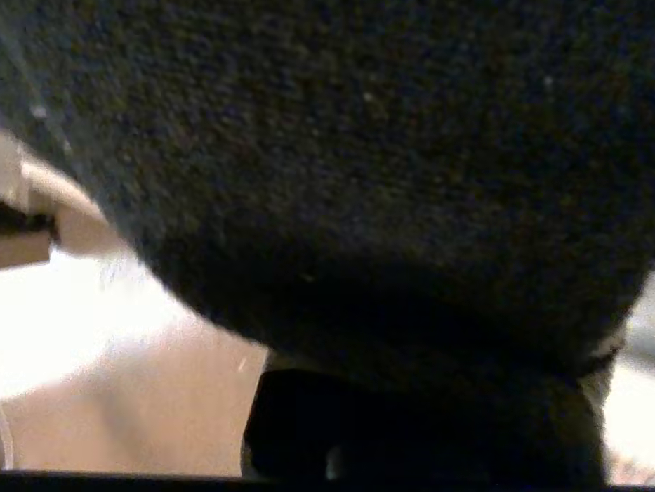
Estimate the real-world distance between the spot at pixel (81, 325) and the spot at pixel (187, 393). (Unit: centimeters)
27.3
How long would a straight line from the spot at pixel (199, 449) to the spot at pixel (137, 327) be? (Unit: centimeters)
14.5
Identify the one closer to the camera: the spot at pixel (81, 325) or the spot at pixel (137, 327).
spot at pixel (137, 327)
Guess how far the spot at pixel (187, 393) is from the lens. (Unit: centimeters)
42.7
Range to the spot at pixel (133, 389)? (Unit: centimeters)
51.4
depth from camera for the spot at pixel (105, 328)
(Unit: centimeters)
54.5
How far are the spot at pixel (133, 389) and the spot at pixel (192, 432) from each other? (Unit: centimeters)
12.6
What is the distance between the camera and the spot at pixel (192, 432)? (Unit: centimeters)
43.3
